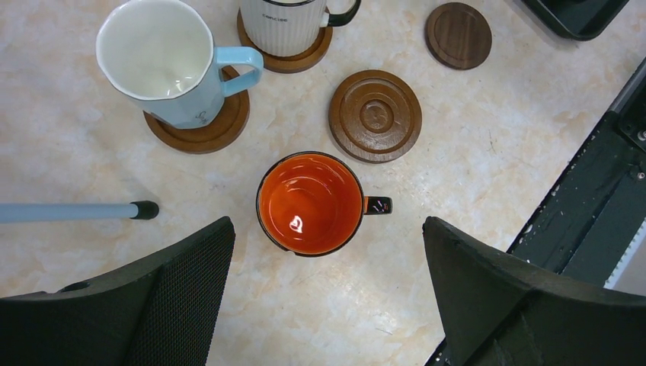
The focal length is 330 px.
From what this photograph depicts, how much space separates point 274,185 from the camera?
32.1cm

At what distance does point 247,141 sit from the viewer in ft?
1.19

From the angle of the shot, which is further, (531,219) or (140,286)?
(531,219)

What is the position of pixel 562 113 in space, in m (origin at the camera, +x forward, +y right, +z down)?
(0.427, 0.307, -0.090)

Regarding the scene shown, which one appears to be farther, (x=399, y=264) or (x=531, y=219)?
(x=531, y=219)

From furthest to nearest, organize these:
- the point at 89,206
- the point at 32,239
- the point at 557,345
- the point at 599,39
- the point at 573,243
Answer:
1. the point at 599,39
2. the point at 573,243
3. the point at 32,239
4. the point at 89,206
5. the point at 557,345

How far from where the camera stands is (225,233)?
13.6 cm

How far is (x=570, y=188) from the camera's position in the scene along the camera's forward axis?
41.3cm

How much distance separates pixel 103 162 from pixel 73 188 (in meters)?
0.04

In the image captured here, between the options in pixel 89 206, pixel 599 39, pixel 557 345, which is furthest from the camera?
pixel 599 39

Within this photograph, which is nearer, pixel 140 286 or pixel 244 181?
pixel 140 286

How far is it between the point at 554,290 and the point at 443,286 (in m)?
0.06

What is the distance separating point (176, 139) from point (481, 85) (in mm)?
369

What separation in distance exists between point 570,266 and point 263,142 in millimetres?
395

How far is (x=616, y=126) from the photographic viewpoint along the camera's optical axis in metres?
0.43

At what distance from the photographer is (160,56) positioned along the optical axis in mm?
301

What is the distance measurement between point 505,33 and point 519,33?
2.2cm

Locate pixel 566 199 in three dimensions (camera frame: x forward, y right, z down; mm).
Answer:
(410, 299, 21)

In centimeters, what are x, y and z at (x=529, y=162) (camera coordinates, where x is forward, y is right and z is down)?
(41.1, 25.3, -2.5)

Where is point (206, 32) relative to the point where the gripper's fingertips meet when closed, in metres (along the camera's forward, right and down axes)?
(0.102, -0.093, -0.135)

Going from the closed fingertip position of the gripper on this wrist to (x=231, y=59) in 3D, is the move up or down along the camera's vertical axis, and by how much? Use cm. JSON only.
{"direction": "up", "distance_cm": 11.8}

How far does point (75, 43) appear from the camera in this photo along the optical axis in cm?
35.0

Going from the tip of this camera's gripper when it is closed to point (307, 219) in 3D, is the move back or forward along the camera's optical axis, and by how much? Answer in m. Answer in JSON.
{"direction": "forward", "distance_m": 0.203}

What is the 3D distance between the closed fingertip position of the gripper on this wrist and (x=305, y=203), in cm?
20.5

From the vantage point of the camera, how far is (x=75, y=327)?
2.15 inches

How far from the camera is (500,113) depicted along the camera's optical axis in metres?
0.41

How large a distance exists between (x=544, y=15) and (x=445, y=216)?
0.982ft
